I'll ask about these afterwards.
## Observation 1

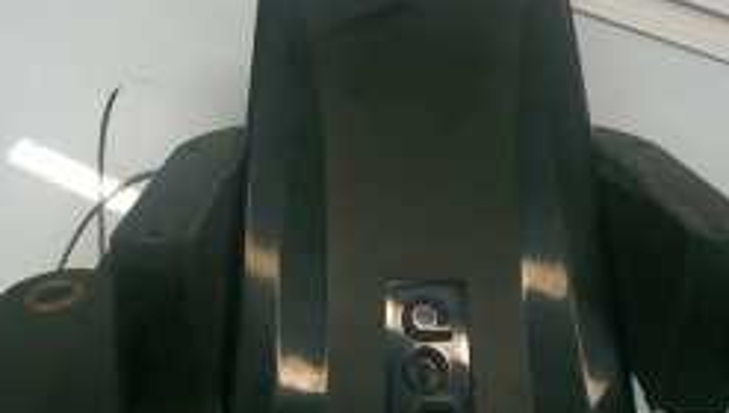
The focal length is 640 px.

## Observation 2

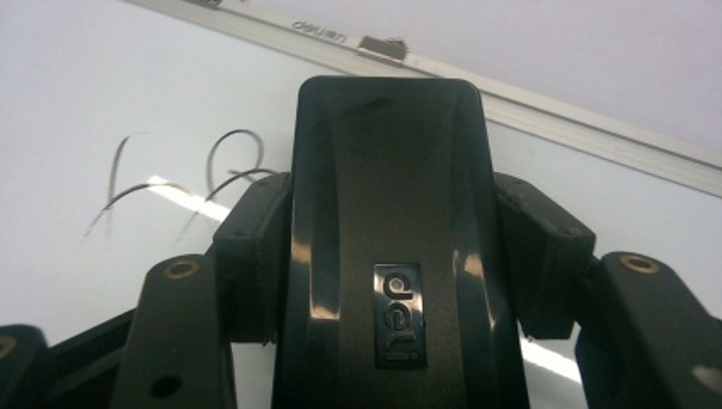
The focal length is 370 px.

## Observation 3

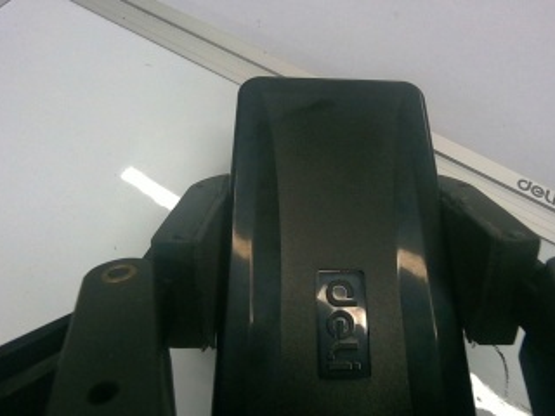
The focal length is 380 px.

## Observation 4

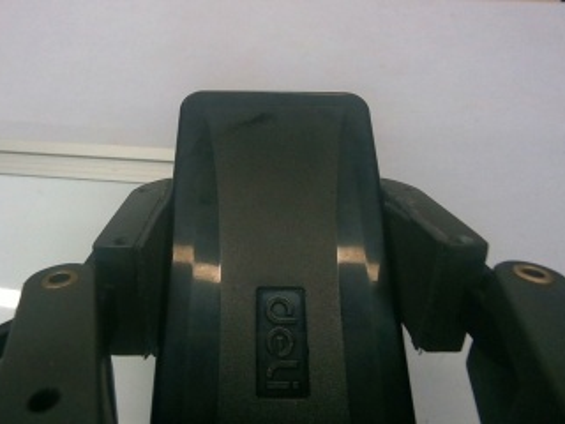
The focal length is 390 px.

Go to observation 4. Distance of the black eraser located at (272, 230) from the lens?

81mm

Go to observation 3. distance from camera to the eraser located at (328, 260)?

77mm

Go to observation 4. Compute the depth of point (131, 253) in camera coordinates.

66mm

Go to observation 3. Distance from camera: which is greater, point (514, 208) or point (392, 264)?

point (514, 208)

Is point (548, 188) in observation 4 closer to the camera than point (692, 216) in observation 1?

no

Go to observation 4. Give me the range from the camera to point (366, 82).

203mm

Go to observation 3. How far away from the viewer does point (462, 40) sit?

158mm

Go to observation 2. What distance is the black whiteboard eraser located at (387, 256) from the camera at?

77mm

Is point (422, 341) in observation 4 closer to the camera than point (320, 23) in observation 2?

yes

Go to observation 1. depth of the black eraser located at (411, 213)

81mm

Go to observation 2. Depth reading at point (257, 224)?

71mm

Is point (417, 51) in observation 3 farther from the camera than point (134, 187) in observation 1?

yes

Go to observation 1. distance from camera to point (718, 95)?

130mm

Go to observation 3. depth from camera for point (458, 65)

152mm

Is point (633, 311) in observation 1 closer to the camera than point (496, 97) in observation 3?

yes

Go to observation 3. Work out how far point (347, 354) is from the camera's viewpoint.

69mm

